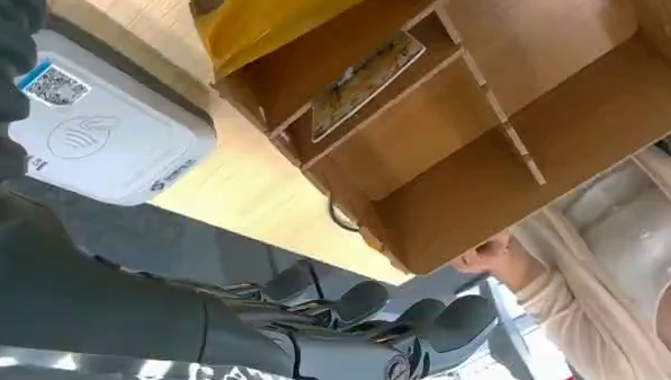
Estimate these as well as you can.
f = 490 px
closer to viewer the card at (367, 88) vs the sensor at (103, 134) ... The card
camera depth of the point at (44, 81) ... 231 mm
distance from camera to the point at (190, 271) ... 1339 mm
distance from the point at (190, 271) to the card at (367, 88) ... 1246 mm
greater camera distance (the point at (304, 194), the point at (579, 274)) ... The point at (579, 274)
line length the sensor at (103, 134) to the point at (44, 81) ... 43 mm
